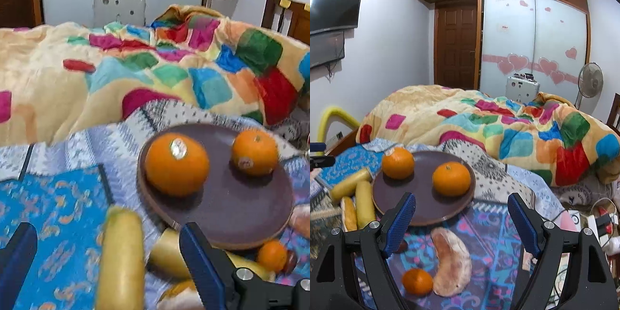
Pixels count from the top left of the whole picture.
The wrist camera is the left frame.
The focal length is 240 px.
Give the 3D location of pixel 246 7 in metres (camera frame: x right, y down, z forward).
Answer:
(0.791, -1.152, 1.527)

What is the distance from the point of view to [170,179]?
8.66 inches

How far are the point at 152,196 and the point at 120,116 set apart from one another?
22.5 centimetres

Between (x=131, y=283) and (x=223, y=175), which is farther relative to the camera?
(x=223, y=175)

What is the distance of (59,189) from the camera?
244mm

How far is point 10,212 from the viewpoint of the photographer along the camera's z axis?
0.689 feet

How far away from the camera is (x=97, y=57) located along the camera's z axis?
63.0cm

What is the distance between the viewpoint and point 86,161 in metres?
0.369

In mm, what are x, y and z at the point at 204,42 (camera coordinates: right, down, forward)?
(198, -411, 801)

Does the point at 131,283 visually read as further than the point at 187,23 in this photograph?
No

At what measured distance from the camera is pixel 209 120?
16.19 inches

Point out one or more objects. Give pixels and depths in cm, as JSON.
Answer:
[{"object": "bunched colourful blanket", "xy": [108, 77], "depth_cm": 44.6}, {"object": "yellow roll-shaped fruit", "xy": [120, 271], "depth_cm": 16.1}, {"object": "dark brown plate", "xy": [244, 201], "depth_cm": 25.8}]

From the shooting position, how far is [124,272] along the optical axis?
161 millimetres

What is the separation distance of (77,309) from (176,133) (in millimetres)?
241

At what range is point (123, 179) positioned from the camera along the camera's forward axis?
0.885 feet

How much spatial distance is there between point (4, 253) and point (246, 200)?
0.250 metres

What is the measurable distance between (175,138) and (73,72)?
1.183 feet

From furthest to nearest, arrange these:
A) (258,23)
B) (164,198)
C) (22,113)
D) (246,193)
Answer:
(258,23) → (22,113) → (246,193) → (164,198)
